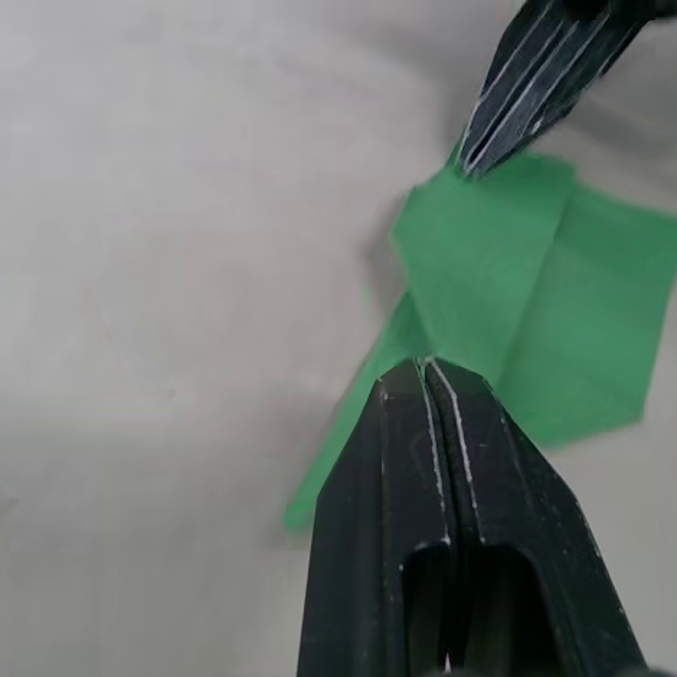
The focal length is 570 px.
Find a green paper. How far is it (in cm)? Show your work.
Location: (540, 277)
Edge pixels: (384, 330), (628, 423)
Size in the image = sqrt((628 - 384)**2 + (423 - 330)**2) = 261 px
Actual size ~ 7.0 cm
Distance from the camera = focal length * actual size / size in the image = 570 * 7.0 / 261 = 15.3 cm
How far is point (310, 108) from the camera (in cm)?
18.4
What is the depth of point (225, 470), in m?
0.123
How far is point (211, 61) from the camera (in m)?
0.187
